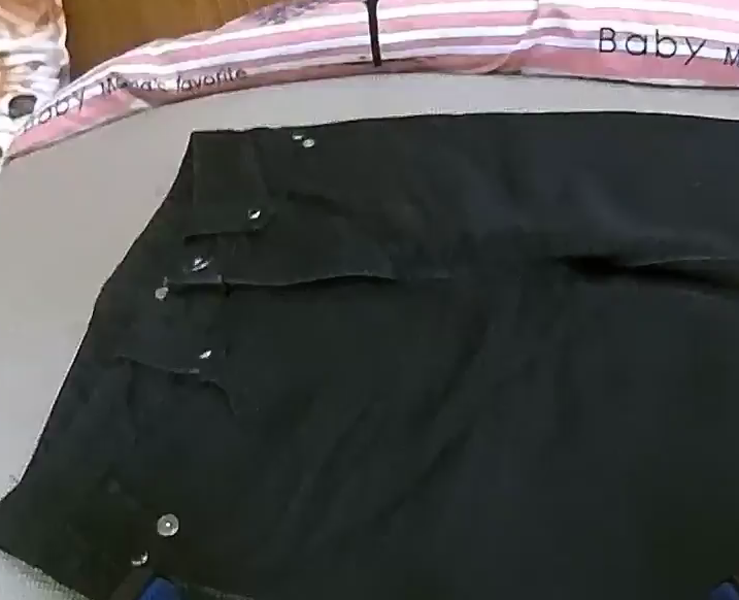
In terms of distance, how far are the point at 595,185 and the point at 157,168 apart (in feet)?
1.118

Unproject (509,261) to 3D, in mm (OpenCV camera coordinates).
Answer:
(72, -21, 326)

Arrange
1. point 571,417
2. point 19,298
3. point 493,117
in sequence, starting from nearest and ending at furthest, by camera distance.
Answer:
1. point 571,417
2. point 19,298
3. point 493,117

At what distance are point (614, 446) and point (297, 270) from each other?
0.188m

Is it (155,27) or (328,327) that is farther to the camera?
(155,27)

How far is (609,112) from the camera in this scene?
0.462 meters

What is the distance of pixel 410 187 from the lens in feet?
1.299

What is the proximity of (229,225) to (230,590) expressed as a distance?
9.06 inches

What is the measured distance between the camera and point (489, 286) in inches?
12.45

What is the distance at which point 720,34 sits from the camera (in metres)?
0.456

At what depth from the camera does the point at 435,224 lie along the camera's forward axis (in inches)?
14.02

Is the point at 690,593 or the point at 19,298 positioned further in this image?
the point at 19,298

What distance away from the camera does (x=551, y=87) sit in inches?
19.89

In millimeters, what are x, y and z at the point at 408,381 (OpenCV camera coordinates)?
(17, 36, 279)

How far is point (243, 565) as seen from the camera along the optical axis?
0.222 m

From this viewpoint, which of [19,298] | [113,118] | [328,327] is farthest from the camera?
[113,118]

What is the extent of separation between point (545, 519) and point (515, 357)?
0.082 meters

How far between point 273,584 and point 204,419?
0.291ft

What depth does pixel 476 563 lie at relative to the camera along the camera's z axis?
21.3 cm

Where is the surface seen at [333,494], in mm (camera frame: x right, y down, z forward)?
(-15, 76, 241)

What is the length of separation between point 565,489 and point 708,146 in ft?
1.046

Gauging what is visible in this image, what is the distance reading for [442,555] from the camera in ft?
0.714
